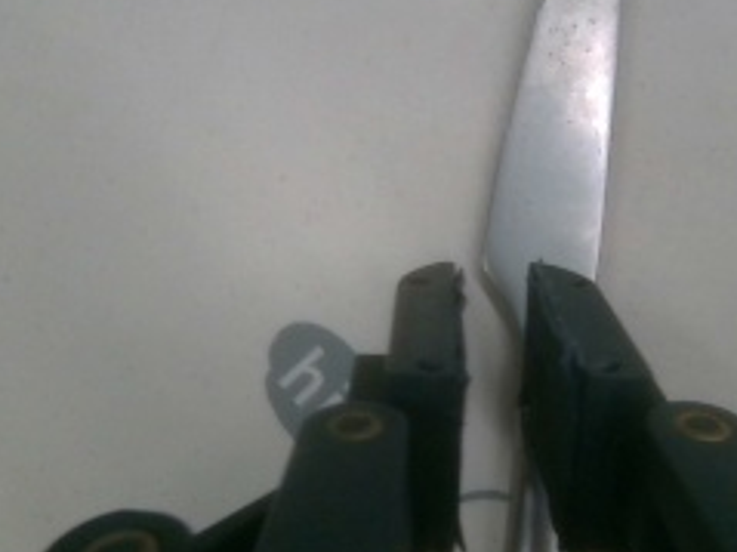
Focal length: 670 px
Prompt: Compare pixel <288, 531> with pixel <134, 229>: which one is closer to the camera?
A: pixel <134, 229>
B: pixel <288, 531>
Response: B

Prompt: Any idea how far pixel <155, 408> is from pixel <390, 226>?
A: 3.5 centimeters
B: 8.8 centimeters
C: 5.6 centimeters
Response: C

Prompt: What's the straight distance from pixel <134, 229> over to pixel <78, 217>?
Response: 1.1 centimeters

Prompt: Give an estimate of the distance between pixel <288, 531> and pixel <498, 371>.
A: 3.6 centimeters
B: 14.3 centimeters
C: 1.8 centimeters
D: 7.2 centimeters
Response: D

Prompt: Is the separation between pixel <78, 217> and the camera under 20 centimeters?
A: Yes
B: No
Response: A

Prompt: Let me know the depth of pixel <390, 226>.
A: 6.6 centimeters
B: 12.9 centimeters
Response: B

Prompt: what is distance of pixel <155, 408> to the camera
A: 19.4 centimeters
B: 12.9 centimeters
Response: B

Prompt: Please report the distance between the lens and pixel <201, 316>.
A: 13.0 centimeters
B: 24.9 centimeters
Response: A

